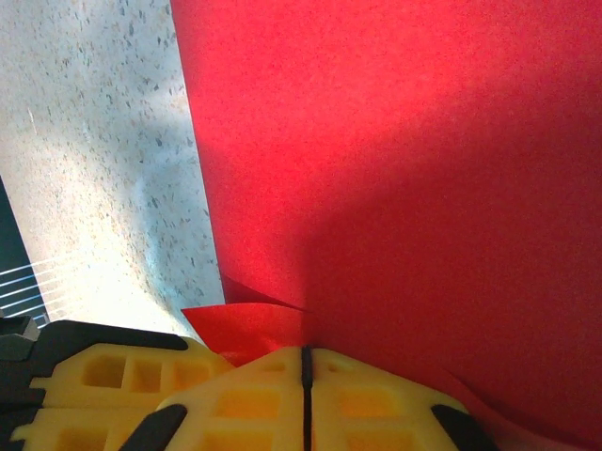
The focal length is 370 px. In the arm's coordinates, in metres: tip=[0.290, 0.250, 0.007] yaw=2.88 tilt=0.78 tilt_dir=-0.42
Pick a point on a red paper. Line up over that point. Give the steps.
Red paper: pixel (402, 154)
Spot straight below the gripper: (311, 363)
Offset right in the image ≈ 0.023 m
Offset up in the image ≈ 0.055 m
Image right, in the arm's axes = (cos(yaw), sin(yaw)) = (cos(2.88), sin(2.88)) = (-0.966, 0.259)
Image up, in the arm's axes = (-sin(yaw), cos(yaw)) = (-0.259, -0.966)
Move = offset right · image right + offset up · image up = 0.023 · (-0.966, 0.259) + 0.055 · (-0.259, -0.966) = (-0.036, -0.047) m
New position = tip + move = (0.290, 0.250) + (-0.036, -0.047) = (0.254, 0.203) m
Length of the move = √((-0.036)² + (-0.047)²) = 0.059 m
Lined up to begin with (within 0.02 m)? 0.059 ≥ 0.02, so no
